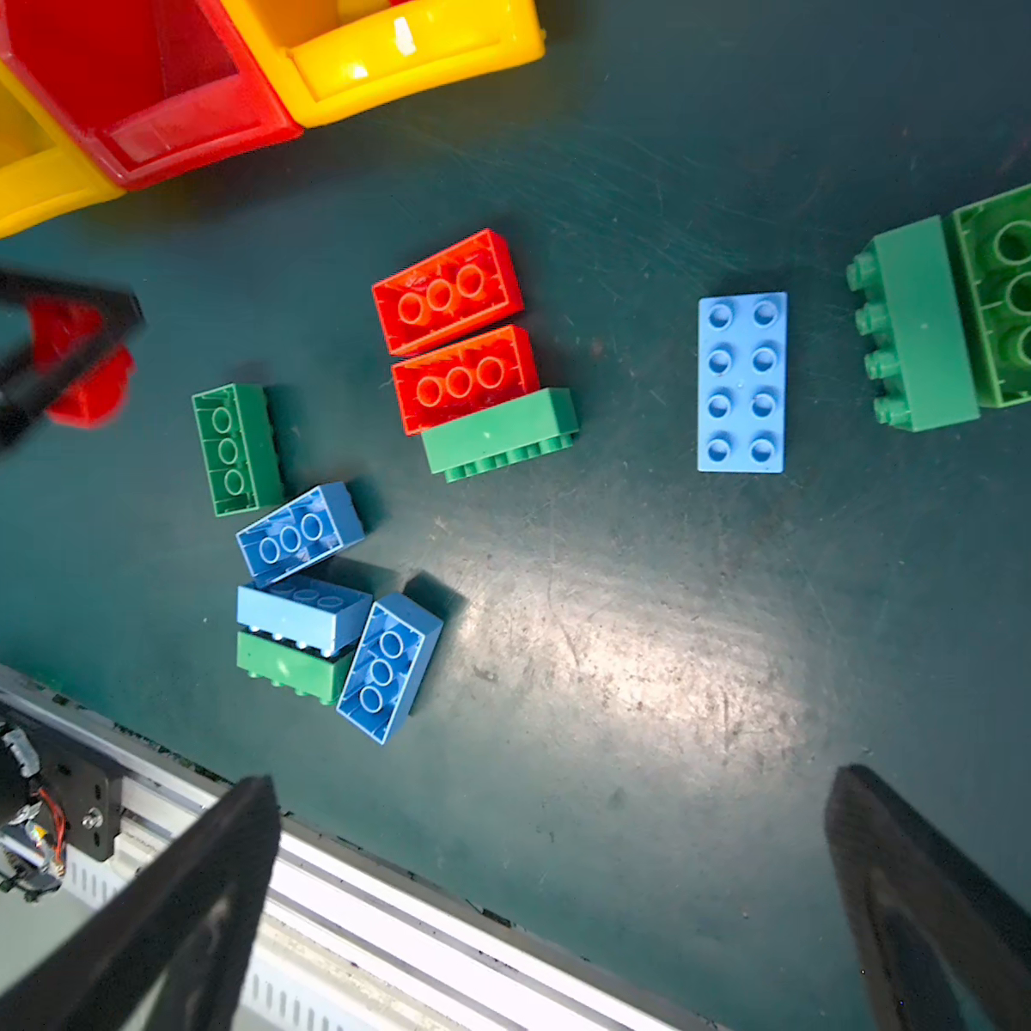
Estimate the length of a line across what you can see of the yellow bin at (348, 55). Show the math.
Real size: about 11.1 cm
Opposite edges: (259, 63), (522, 63)
Size in pixels = 522 - 259 = 263 px
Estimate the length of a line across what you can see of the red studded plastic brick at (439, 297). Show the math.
Real size: about 6.7 cm
Opposite edges: (380, 323), (512, 266)
Size in pixels = sqrt((512 - 380)^2 + (323 - 266)^2) = 144 px
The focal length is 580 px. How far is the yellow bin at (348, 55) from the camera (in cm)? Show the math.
Distance from the camera = focal length * real size / size in pixels = 580 * 11.1 / 263 = 24.5 cm
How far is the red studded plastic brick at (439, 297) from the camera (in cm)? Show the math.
Distance from the camera = focal length * real size / size in pixels = 580 * 6.7 / 144 = 27.0 cm
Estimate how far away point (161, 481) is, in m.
0.363
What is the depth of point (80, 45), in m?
0.277
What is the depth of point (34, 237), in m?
0.379
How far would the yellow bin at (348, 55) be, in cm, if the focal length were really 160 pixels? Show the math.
Distance from the camera = focal length * real size / size in pixels = 160 * 11.1 / 263 = 6.8 cm
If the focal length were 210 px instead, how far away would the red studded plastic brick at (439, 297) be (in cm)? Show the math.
Distance from the camera = focal length * real size / size in pixels = 210 * 6.7 / 144 = 9.8 cm
